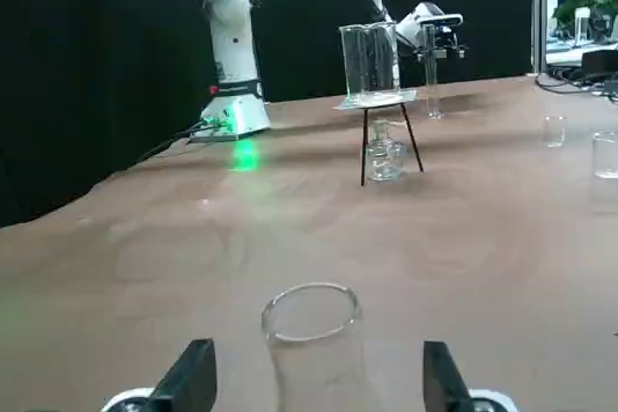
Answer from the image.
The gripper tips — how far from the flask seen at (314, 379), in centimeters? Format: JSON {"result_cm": 3.6}
